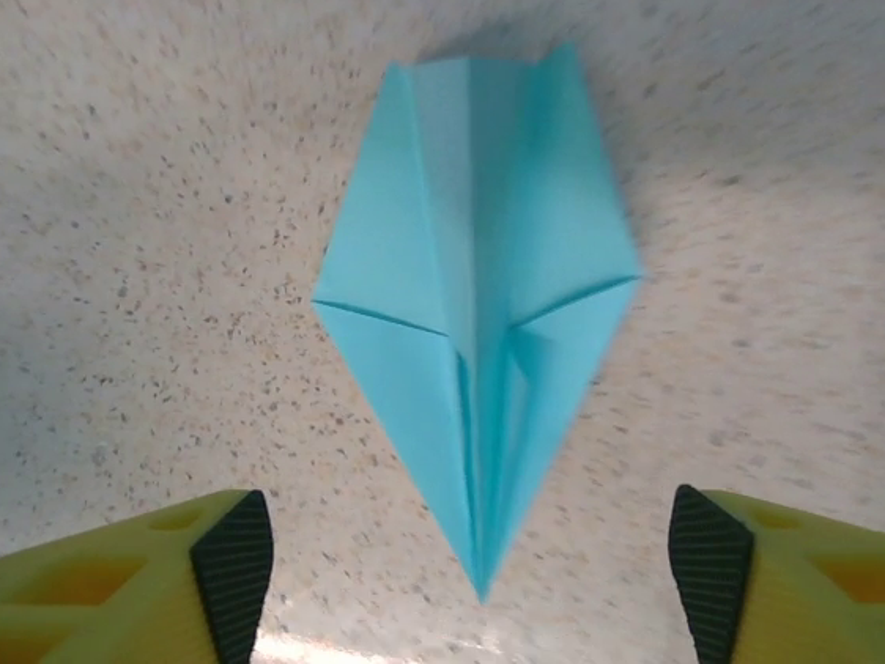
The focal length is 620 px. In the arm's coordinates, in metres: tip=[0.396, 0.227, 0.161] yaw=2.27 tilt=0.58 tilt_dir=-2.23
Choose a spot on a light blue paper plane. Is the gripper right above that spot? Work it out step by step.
Light blue paper plane: pixel (481, 269)
Going straight down, the gripper lands at: (522, 424)
Error right in the picture ≈ -0.012 m
Error up in the picture ≈ 0.054 m
Picture right, in the arm's axes = (cos(yaw), sin(yaw)) = (cos(2.27), sin(2.27)) = (-0.644, 0.765)
Picture up, in the arm's axes = (-sin(yaw), cos(yaw)) = (-0.765, -0.644)
Move = error right × picture right + error up × picture up = -0.012 × (-0.644, 0.765) + 0.054 × (-0.765, -0.644) = (-0.034, -0.044) m
Target = tip + move = (0.396, 0.227) + (-0.034, -0.044) = (0.362, 0.183) m
Length of the move = √((-0.034)² + (-0.044)²) = 0.056 m
Lined up (within 0.02 m)? 0.056 ≥ 0.02, so no
